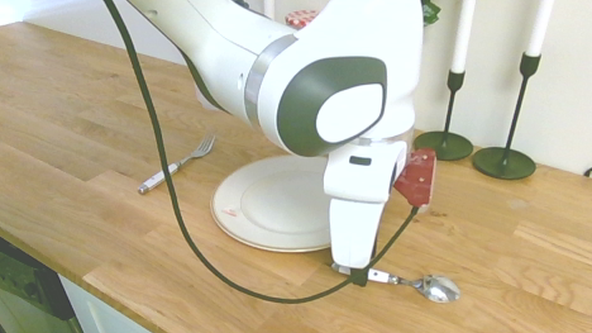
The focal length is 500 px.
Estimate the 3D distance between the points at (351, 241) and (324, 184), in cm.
6.2
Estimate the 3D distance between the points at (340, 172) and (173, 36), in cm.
18.7
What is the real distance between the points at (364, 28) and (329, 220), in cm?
17.6
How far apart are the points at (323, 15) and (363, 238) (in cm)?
20.1
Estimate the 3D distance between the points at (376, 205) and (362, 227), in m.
0.024
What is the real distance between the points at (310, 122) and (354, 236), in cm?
13.7
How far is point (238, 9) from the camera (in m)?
0.442
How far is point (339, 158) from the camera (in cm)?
48.2
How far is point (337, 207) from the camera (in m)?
0.479
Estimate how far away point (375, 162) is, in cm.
47.4
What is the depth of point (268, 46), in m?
0.405
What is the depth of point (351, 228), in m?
0.479
